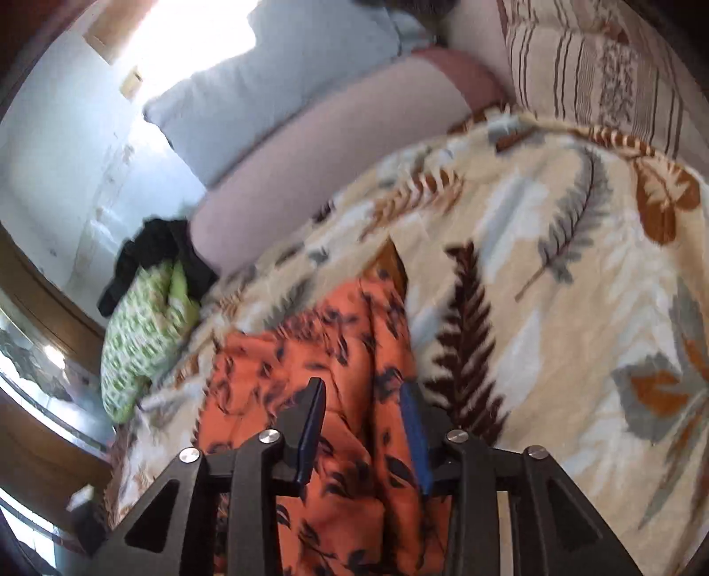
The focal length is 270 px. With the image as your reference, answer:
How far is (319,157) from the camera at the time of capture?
1.390 ft

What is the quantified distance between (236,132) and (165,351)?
1.701 feet

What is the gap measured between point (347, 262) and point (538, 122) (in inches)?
15.12

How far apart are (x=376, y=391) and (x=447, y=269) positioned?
0.14m

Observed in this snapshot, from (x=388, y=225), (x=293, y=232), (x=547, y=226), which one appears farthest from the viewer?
(x=293, y=232)

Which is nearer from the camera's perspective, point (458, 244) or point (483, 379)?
point (483, 379)

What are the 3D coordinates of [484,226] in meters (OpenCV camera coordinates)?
(0.122, -0.083, 0.236)

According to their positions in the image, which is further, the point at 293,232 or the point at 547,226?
the point at 293,232

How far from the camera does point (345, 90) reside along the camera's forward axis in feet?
1.32

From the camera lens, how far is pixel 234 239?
505mm

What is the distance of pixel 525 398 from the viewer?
14.5 cm

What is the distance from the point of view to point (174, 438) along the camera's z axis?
37.0 cm

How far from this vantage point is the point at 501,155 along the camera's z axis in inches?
11.27

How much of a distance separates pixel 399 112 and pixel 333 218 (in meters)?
0.22

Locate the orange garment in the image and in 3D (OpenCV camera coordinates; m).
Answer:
[349, 336], at (-0.006, 0.017, 0.191)

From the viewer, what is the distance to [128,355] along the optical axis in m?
0.47

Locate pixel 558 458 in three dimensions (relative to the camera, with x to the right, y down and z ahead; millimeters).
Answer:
(116, 86, 110)

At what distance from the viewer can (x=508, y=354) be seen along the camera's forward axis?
171 millimetres
